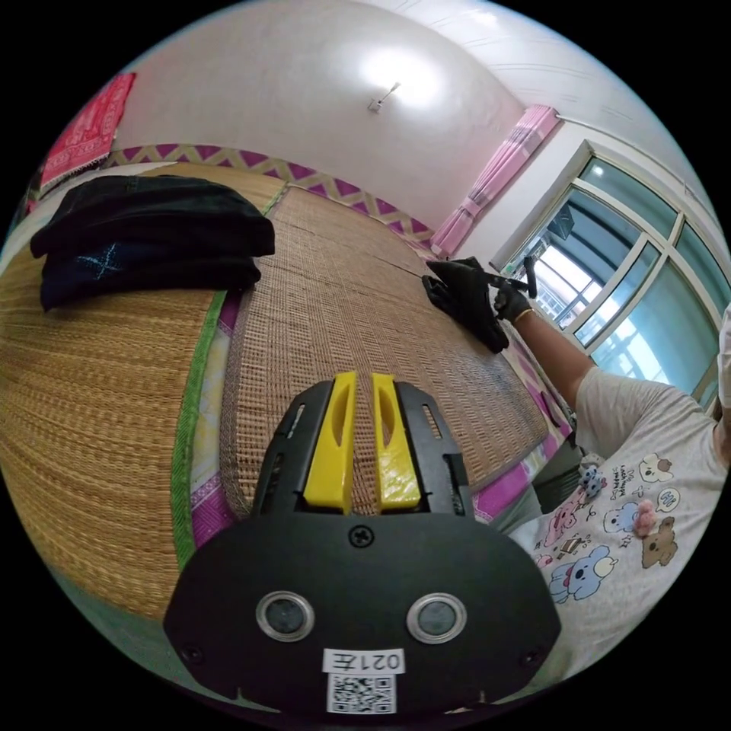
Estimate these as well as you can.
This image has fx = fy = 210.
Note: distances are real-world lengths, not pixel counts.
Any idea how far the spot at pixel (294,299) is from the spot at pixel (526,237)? Just about 2.363 m.
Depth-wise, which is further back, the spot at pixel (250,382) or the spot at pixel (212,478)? The spot at pixel (250,382), by depth.
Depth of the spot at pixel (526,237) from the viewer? I'd say 1.549 m.
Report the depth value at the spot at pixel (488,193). About 1.573 m from the camera.
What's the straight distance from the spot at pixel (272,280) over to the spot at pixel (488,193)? roughly 2.481 m
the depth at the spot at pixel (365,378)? The camera is 0.398 m from the spot at pixel (365,378).
